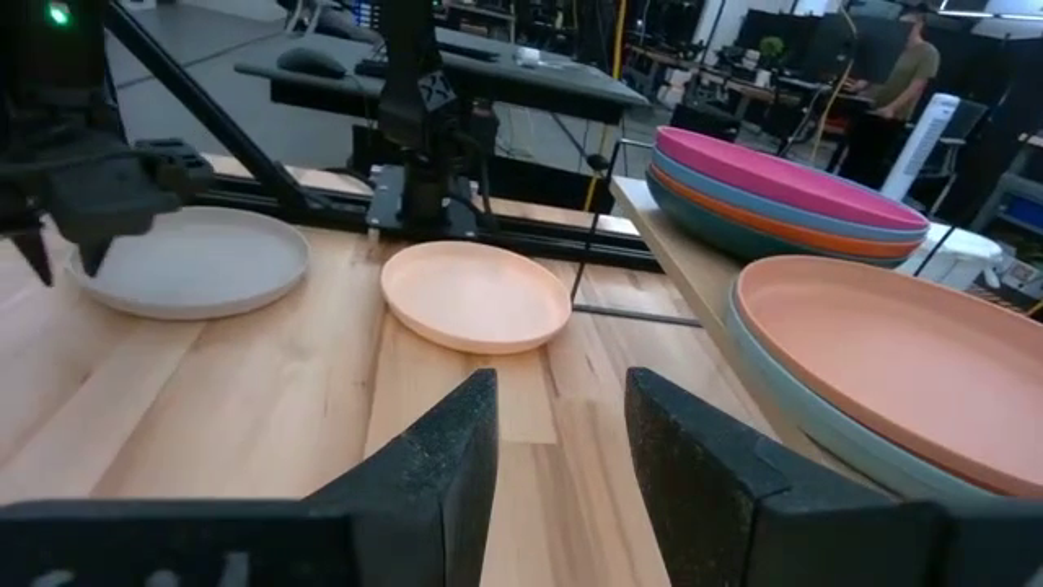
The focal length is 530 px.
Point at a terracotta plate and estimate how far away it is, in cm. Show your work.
Position in the image: (476, 299)
Opposite edges: (382, 279), (567, 316)
Span in the image = √((567 − 382)² + (316 − 279)²) = 189 px
True span ≈ 18.1 cm
Distance from the camera = focal length × true span / span in the image = 530 × 18.1 / 189 = 50.8 cm
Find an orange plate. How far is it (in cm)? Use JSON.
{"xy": [906, 351], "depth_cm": 26.6}
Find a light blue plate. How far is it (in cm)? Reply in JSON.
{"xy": [701, 181], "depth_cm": 34.2}
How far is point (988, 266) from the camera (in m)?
2.081
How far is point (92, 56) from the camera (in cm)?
30.8
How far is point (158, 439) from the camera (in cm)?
31.1
